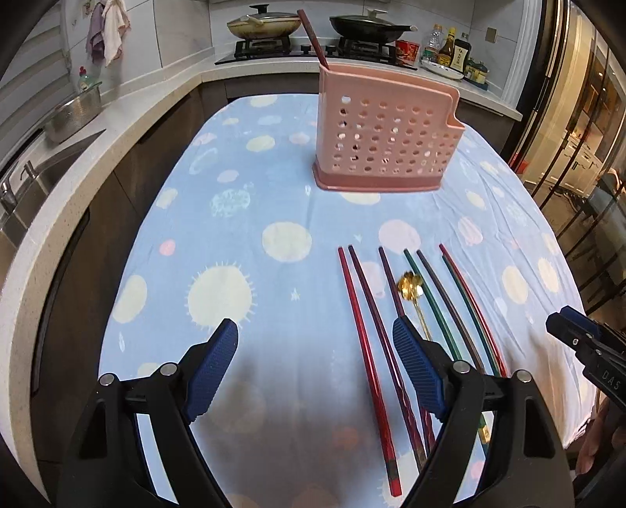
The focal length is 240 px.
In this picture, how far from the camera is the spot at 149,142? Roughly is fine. about 40 cm
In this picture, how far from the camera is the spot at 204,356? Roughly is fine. about 7 cm
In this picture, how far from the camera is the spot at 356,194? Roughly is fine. about 29 cm
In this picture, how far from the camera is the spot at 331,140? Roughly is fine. about 24 cm
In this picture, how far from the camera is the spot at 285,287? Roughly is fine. about 21 cm
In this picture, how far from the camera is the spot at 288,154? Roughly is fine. about 33 cm
